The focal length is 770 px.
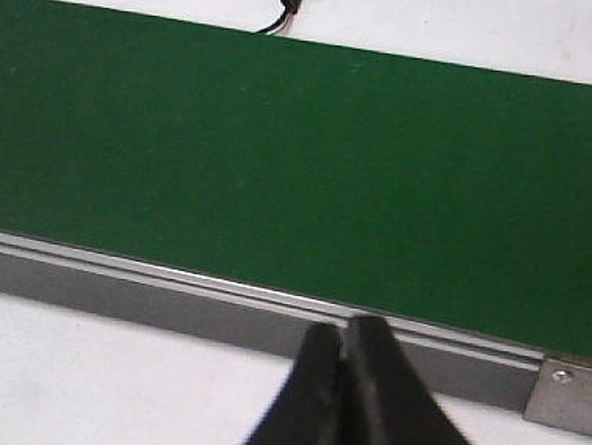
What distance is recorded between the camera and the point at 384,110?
0.381m

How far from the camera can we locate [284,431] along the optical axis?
0.084m

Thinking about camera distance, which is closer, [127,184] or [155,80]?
[127,184]

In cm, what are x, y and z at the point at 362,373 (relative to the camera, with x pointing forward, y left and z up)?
(9.5, -0.8, -1.8)

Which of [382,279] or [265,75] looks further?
[265,75]

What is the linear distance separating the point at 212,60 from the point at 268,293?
0.463ft

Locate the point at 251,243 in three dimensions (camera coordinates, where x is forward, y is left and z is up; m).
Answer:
(0.347, 0.020, -0.009)

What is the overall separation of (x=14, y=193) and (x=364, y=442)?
32.2 cm

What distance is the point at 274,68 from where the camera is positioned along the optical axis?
40.1 centimetres

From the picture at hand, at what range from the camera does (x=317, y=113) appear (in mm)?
383

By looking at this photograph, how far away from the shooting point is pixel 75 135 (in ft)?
1.279

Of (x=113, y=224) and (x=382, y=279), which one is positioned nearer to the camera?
(x=382, y=279)

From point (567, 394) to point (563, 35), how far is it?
264mm

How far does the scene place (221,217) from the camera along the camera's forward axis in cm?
35.6

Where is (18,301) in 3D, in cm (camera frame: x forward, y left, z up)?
(42.2, 14.6, -4.1)

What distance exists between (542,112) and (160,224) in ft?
0.629

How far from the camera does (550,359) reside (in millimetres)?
309

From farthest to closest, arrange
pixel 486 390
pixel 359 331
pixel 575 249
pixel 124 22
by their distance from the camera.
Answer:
pixel 124 22, pixel 486 390, pixel 575 249, pixel 359 331

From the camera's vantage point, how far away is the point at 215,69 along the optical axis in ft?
1.326

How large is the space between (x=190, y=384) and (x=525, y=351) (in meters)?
0.166

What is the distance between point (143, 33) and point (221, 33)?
4.3cm

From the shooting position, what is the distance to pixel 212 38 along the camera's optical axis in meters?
0.417

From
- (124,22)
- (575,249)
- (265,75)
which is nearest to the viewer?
(575,249)
